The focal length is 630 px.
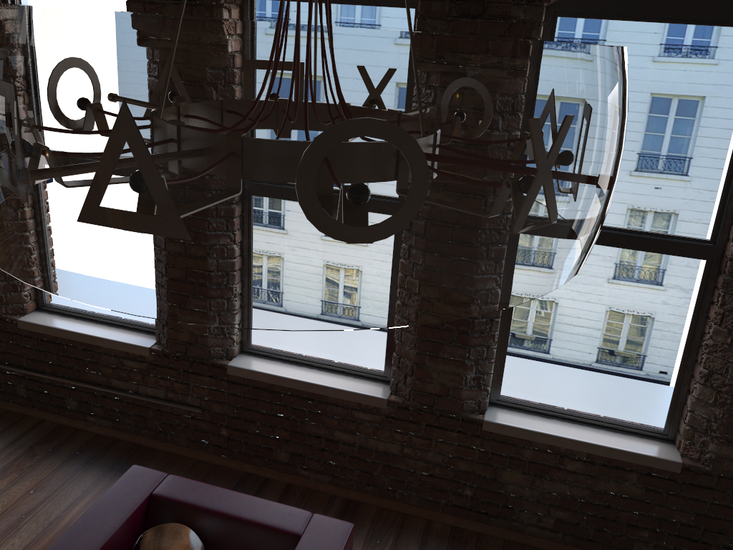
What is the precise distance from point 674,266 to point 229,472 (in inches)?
107

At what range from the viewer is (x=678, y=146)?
9.29ft

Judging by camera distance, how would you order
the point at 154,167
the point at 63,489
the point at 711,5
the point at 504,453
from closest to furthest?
1. the point at 154,167
2. the point at 711,5
3. the point at 504,453
4. the point at 63,489

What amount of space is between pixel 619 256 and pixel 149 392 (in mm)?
2799

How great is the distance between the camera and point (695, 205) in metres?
2.88

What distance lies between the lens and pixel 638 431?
127 inches

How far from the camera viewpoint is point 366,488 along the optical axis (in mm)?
3622

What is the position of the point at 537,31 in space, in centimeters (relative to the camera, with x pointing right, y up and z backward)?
(71, 89, -263)

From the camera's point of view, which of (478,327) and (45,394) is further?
(45,394)

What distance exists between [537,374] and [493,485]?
646 millimetres

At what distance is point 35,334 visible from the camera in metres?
4.00

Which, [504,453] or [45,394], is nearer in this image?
[504,453]

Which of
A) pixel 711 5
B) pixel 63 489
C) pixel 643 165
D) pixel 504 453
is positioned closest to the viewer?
pixel 711 5

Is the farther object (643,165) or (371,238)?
(643,165)

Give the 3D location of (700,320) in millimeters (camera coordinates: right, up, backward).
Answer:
(1572, -352, -2986)

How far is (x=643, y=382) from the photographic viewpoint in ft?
10.4

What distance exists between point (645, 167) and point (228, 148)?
2812mm

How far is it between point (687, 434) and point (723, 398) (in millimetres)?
273

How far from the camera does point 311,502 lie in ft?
11.8

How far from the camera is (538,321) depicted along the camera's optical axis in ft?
10.6

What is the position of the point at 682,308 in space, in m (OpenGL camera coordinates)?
(1.50, -0.30, -3.01)

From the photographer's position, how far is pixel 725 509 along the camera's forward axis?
3.06 meters

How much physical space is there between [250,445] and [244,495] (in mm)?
1015
